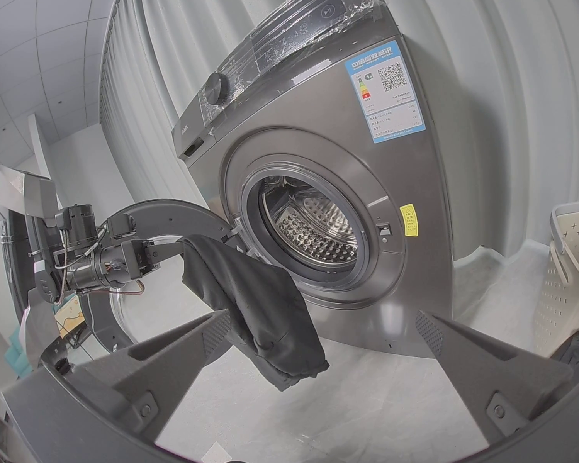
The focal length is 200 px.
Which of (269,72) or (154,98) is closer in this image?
(269,72)

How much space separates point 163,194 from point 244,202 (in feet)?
6.773

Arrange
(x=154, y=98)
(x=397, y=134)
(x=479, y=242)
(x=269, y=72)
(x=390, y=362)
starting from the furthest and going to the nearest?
(x=154, y=98), (x=479, y=242), (x=390, y=362), (x=269, y=72), (x=397, y=134)

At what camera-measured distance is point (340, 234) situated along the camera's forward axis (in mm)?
665

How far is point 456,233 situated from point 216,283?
776mm

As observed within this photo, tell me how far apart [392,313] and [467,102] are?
0.649 metres

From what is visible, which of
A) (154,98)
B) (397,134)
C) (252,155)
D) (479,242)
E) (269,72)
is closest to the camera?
(397,134)

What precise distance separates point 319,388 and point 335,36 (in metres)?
0.818

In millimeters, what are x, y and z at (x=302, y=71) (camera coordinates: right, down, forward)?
(11, -211, 218)

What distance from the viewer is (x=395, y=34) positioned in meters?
0.135

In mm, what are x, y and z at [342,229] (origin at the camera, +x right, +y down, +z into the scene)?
(179, -4, 672)

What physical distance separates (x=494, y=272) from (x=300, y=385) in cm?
79.8

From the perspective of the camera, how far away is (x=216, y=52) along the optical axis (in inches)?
29.21

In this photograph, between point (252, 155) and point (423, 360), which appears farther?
point (423, 360)

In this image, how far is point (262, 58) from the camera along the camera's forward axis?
23.2cm

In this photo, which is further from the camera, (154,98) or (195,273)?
(154,98)

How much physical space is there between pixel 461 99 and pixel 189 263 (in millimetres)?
787

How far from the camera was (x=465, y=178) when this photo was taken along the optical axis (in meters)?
0.490

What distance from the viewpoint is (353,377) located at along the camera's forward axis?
523 millimetres

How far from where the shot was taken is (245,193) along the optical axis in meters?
0.453

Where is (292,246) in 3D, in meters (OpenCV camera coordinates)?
(0.008, 0.046, 0.596)

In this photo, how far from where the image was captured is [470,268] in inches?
23.21

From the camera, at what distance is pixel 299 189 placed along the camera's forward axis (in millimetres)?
737
